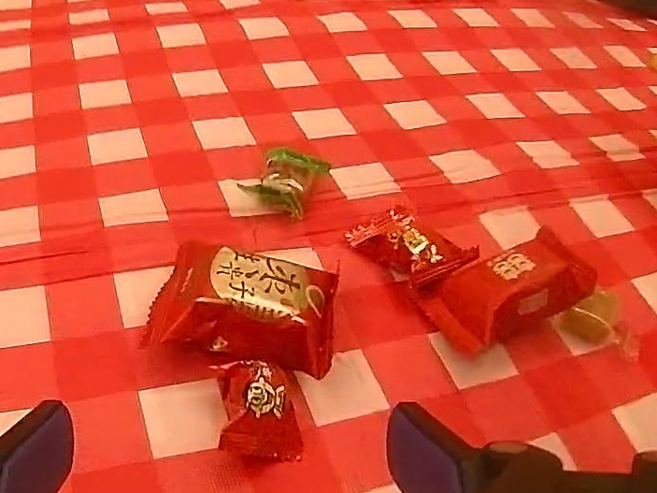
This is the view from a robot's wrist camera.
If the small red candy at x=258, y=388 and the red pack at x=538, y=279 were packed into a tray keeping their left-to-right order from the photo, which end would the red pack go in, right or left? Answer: right
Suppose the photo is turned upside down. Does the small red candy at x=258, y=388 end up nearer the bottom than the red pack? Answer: no
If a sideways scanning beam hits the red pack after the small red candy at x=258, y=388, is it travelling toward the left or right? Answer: right
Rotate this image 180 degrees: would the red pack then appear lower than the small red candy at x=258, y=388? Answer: yes
